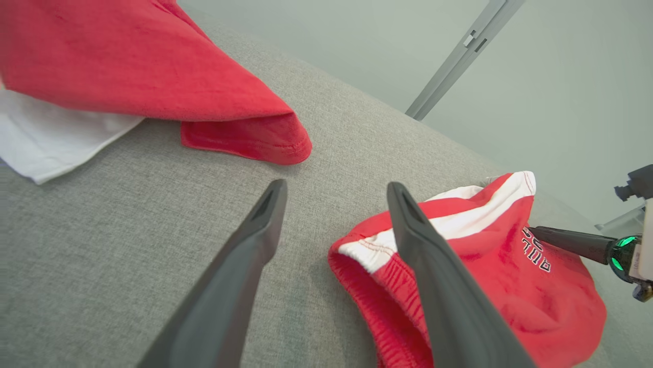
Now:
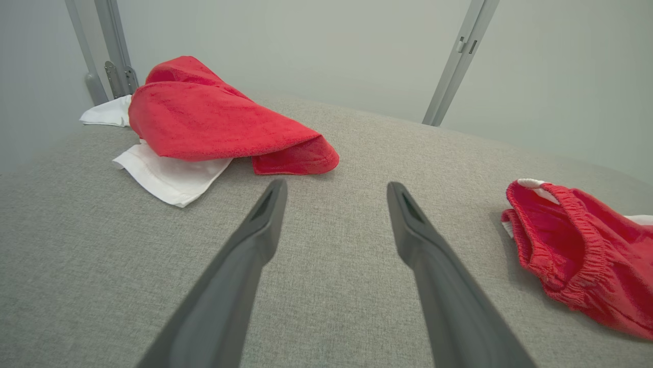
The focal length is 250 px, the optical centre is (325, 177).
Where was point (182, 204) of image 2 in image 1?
[40, 179]
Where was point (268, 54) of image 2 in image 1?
out of view
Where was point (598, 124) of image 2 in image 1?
[565, 158]
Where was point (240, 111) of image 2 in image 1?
[170, 41]
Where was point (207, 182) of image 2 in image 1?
[97, 144]
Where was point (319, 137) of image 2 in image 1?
[290, 114]
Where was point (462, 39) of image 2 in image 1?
[473, 33]
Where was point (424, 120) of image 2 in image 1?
[408, 111]
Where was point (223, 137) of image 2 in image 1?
[130, 79]
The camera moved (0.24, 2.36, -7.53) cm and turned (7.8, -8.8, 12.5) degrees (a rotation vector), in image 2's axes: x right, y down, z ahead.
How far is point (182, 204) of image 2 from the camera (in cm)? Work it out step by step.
Same point in image 1: (40, 179)
Lens distortion: too large to triangulate
Depth by eye ≈ 20.6 cm
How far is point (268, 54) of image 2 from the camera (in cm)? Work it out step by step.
Same point in image 1: out of view, so can't triangulate
Depth by eye ≈ 68.7 cm
